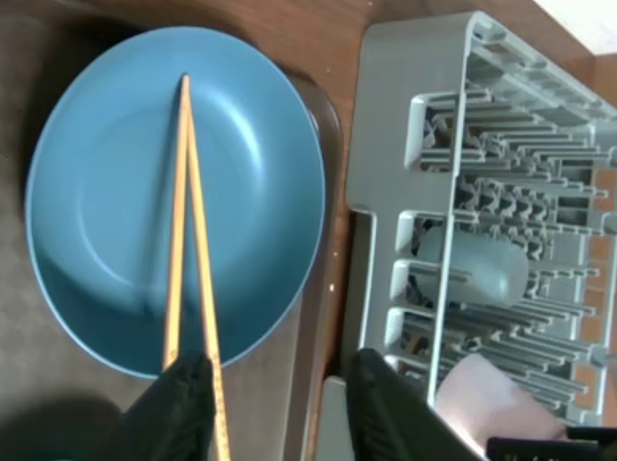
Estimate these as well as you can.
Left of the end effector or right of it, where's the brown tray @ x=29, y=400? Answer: left
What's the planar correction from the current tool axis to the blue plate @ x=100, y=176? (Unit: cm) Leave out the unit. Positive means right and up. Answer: -10.2, -5.2
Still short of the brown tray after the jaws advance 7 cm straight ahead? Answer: yes
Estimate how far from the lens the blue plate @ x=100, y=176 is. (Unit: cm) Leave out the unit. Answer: 30.2
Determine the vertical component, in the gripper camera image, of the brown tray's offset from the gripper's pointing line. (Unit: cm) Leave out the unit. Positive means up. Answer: -15.7
